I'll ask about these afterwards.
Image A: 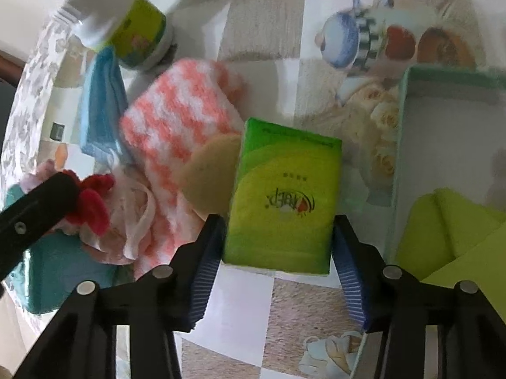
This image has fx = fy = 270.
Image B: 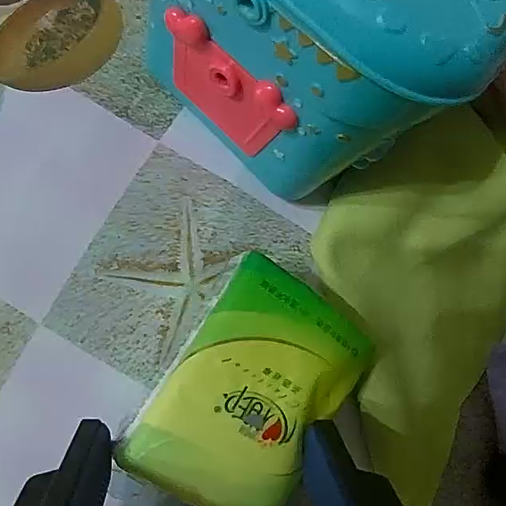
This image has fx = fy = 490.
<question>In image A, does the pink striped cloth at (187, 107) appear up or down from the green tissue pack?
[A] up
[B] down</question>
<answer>[A] up</answer>
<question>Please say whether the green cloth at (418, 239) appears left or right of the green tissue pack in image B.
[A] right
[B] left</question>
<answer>[A] right</answer>
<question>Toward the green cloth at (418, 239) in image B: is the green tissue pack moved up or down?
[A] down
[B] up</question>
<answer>[B] up</answer>
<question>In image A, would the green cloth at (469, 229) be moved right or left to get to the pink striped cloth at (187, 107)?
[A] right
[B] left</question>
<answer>[B] left</answer>
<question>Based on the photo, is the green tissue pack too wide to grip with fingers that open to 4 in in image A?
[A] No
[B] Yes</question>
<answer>[A] No</answer>
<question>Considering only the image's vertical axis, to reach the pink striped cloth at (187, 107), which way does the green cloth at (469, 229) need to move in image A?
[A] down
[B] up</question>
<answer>[B] up</answer>
